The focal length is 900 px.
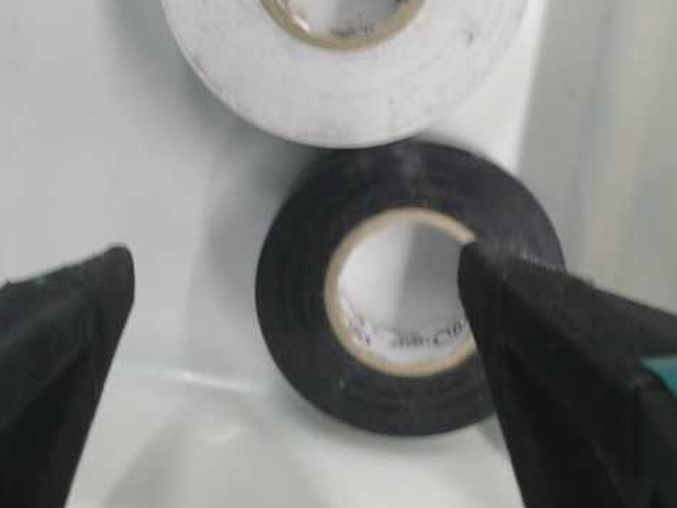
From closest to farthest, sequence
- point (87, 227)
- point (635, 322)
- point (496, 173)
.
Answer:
point (635, 322), point (496, 173), point (87, 227)

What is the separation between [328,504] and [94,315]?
8.2 centimetres

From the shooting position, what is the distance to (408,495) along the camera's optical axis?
0.205 meters

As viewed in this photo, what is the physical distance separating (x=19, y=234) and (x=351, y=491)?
99 mm

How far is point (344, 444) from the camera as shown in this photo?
8.54 inches

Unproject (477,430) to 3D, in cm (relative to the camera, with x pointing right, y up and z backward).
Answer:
(3.3, -4.3, -22.1)

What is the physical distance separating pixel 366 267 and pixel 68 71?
8.3 centimetres

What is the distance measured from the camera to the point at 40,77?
0.205 metres

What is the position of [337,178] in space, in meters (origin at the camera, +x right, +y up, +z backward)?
(0.000, 0.016, -0.191)

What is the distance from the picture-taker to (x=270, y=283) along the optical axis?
0.196 metres

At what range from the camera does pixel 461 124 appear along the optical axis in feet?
0.680

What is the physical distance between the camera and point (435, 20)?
0.182m

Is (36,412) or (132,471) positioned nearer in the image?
(36,412)

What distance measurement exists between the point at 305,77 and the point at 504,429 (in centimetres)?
8.3

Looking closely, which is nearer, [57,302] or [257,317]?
[57,302]

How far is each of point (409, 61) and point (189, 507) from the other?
10.4 cm

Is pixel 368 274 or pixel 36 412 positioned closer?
pixel 36 412

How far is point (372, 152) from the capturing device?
0.621 feet

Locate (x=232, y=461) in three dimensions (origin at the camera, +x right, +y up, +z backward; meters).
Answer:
(-0.025, -0.048, -0.210)

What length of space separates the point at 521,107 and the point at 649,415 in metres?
0.124

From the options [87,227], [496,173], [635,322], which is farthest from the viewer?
[87,227]

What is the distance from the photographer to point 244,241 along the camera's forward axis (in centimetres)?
21.4

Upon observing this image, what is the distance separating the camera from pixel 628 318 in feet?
0.390
